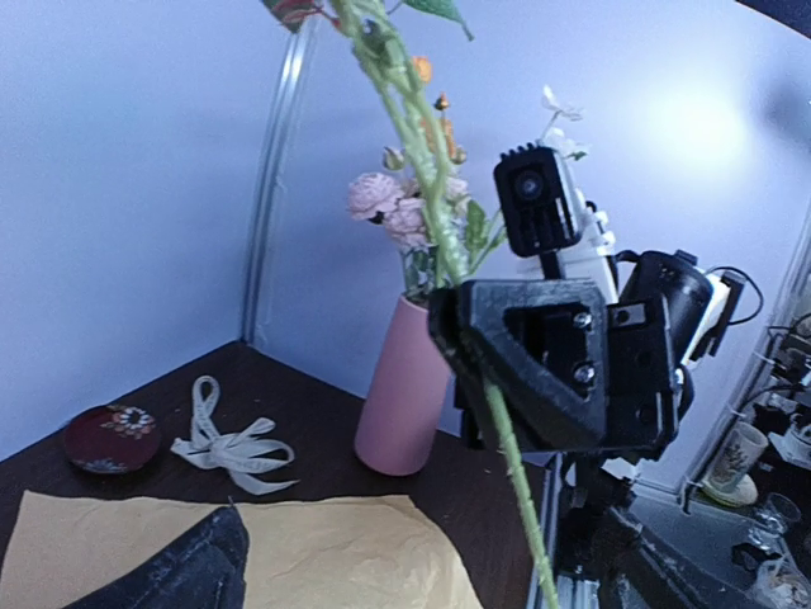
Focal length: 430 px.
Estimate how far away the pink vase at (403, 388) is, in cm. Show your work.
Real size ≈ 10.3 cm
Opposite edges: (373, 379), (442, 400)
Size in the image = √((442 − 373)² + (400 − 379)²) = 72 px
Depth = focal length × real size ÷ size in the image = 430 × 10.3 ÷ 72 = 61.5 cm
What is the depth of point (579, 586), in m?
0.478
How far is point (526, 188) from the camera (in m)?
0.191
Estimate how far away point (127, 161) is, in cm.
50.0
